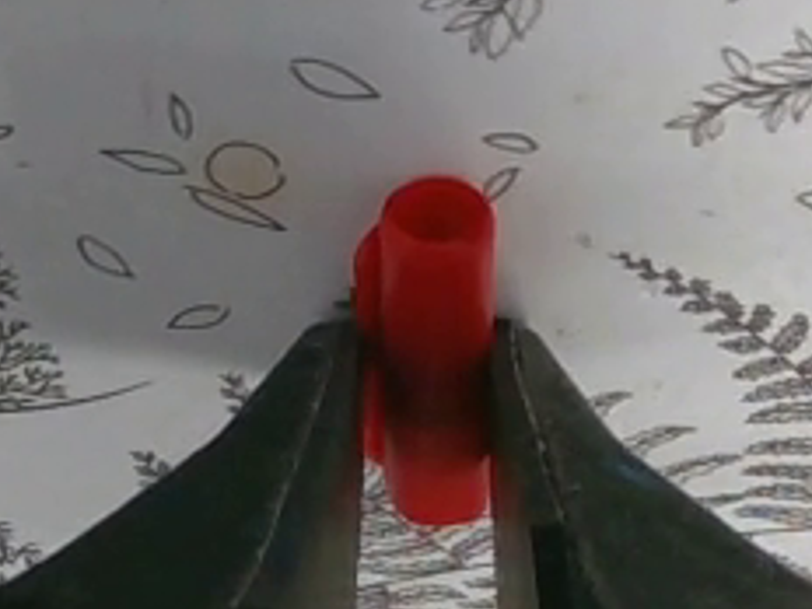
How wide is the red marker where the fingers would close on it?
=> Probably around 0.012 meters.
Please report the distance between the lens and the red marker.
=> Around 0.136 meters.
